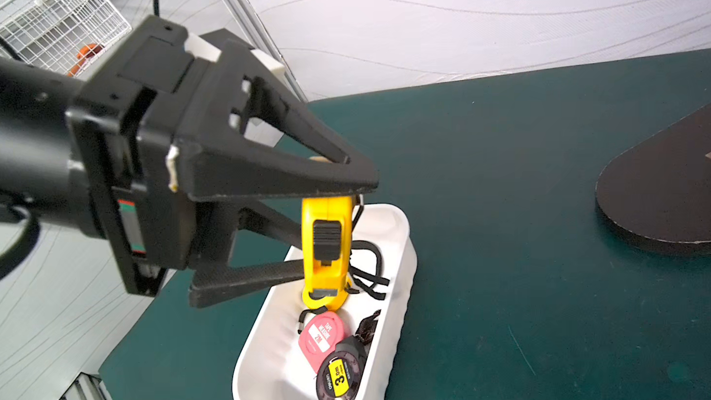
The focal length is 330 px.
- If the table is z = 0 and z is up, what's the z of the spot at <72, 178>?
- about 306 millimeters
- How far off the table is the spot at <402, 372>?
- about 0 millimeters
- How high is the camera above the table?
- about 329 millimeters
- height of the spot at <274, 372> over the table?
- about 21 millimeters
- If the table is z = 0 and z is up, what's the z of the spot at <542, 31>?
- about 55 millimeters
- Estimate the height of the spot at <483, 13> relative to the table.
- about 99 millimeters
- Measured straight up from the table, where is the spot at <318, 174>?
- about 266 millimeters
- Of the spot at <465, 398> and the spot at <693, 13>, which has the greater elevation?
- the spot at <693, 13>
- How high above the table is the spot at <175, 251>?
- about 269 millimeters
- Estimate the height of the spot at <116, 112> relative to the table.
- about 315 millimeters
